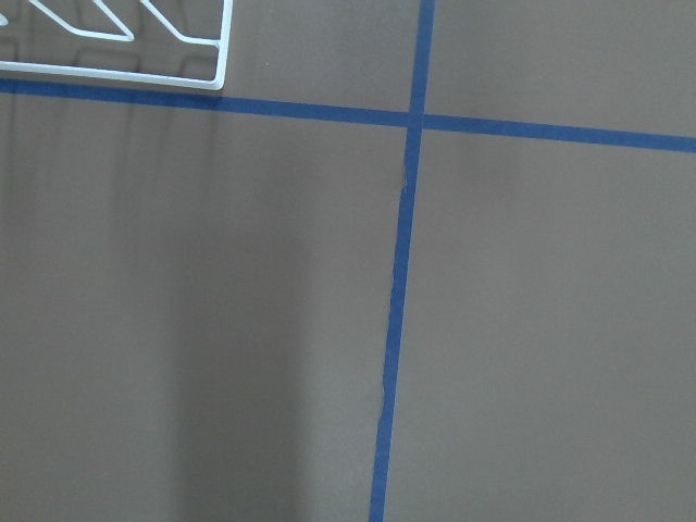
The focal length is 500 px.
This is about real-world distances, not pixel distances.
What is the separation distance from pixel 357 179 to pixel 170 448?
0.225 meters

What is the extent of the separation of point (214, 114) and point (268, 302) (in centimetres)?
13.2

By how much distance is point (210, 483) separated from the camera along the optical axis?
0.348 metres

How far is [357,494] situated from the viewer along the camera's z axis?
0.346 meters

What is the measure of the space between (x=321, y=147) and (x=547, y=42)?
0.541ft

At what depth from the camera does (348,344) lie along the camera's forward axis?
343 mm

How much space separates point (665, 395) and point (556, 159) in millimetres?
176

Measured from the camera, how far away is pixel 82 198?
1.125 feet

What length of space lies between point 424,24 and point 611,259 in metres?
0.201

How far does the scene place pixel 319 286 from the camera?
34.2cm

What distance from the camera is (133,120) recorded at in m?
0.340

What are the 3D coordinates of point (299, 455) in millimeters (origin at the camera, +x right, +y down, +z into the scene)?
(-34, 135, 346)

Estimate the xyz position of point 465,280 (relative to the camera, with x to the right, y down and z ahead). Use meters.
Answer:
(0.079, 0.014, 0.339)

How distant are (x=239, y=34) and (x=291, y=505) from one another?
322 millimetres

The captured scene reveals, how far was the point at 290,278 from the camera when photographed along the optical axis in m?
0.342

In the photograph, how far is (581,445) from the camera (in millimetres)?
341

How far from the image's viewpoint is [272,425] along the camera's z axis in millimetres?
345

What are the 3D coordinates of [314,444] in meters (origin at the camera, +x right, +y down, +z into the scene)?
(-0.024, 0.127, 0.345)
